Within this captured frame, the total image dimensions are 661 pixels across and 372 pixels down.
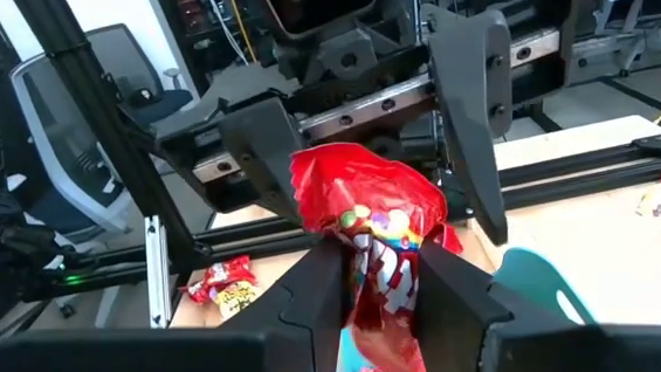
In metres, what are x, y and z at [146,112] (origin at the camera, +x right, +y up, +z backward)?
(-1.428, 0.570, -2.984)

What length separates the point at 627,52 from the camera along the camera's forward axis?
9.025ft

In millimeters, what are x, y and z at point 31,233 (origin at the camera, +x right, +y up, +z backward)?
(-431, -68, -555)

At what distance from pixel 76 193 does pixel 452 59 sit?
1679mm

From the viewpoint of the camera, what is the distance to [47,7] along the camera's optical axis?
0.39 metres

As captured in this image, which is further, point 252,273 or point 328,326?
point 252,273

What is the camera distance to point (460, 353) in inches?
2.66

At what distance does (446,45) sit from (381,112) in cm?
4.0

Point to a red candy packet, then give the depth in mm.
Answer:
(370, 212), 98 mm

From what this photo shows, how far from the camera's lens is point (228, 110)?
162 mm

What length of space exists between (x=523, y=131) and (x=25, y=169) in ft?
8.20

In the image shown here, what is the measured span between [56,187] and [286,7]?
1626 mm

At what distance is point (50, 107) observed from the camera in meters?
1.54

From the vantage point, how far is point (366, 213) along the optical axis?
97 millimetres

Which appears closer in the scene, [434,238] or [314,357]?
[314,357]

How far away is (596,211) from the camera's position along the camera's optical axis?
1.578 ft

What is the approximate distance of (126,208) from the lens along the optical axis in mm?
1674

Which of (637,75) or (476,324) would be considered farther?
(637,75)
